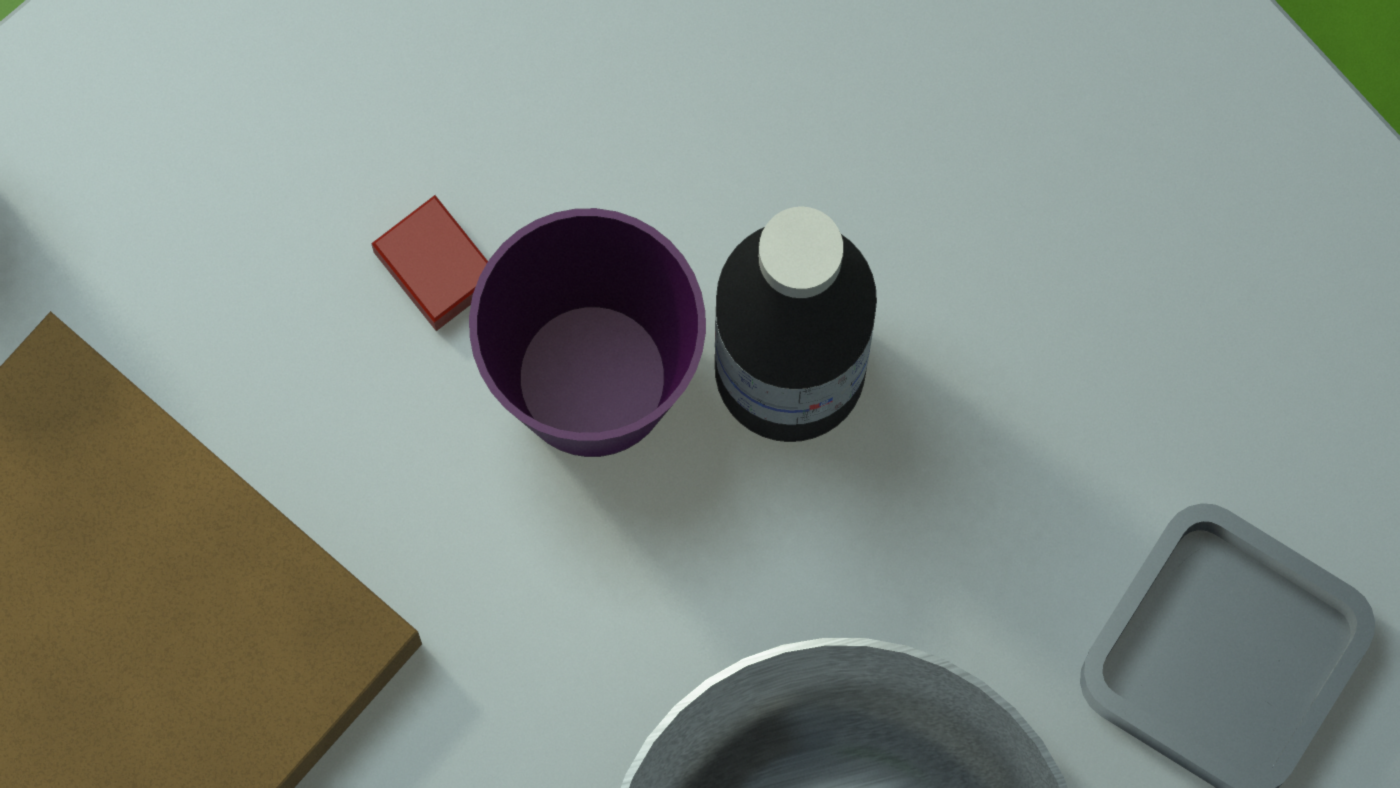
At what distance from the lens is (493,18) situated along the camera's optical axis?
92.17 inches

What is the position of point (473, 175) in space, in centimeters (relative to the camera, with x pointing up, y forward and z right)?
(8.7, 232.9, -9.0)

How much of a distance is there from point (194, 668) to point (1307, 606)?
0.436 metres

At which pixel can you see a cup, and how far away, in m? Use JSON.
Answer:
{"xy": [587, 328], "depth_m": 2.314}

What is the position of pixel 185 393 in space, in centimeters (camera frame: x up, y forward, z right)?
(0.0, 231.3, -20.3)

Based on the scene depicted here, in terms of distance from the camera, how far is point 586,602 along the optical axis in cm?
229.8

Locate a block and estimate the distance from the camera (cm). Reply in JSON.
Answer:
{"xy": [432, 261], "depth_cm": 230.2}

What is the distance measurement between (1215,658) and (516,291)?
310 mm

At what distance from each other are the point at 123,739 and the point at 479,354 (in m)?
0.209

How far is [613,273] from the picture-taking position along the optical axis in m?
2.272

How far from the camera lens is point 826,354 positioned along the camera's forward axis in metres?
2.164

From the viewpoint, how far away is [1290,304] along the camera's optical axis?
232.0 cm

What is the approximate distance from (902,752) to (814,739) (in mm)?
35

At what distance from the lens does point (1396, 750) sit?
2.288 meters

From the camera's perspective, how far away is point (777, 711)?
2273 mm

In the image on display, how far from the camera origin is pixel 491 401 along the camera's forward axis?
231.3 cm
